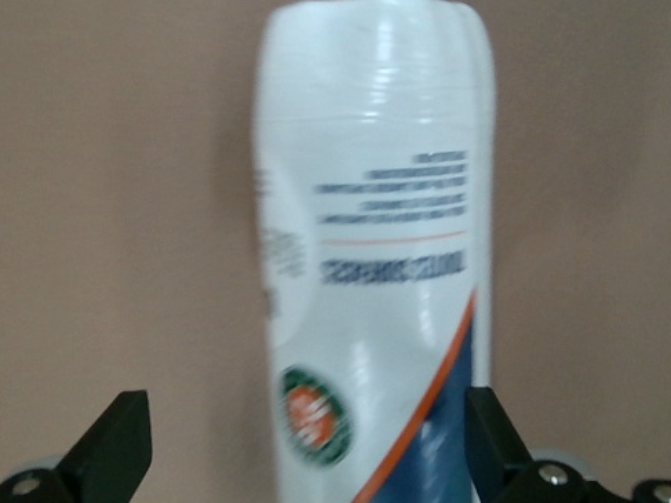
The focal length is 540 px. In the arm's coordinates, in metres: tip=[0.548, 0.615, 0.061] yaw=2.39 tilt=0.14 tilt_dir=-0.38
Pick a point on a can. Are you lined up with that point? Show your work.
Can: pixel (374, 214)
Where the gripper would land: (307, 397)
Error right in the image ≈ 0.021 m
Error up in the image ≈ 0.059 m
Image right, in the arm's axes = (cos(yaw), sin(yaw)) = (cos(2.39), sin(2.39)) = (-0.731, 0.683)
Image up, in the arm's axes = (-sin(yaw), cos(yaw)) = (-0.683, -0.731)
Move = error right * image right + error up * image up = 0.021 * (-0.731, 0.683) + 0.059 * (-0.683, -0.731) = (-0.056, -0.029) m
New position = tip + move = (0.548, 0.615) + (-0.056, -0.029) = (0.492, 0.586) m
Distance to move = sqrt((-0.056)^2 + (-0.029)^2) = 0.063 m
Lined up (within 0.02 m)? 0.063 >= 0.02, so no
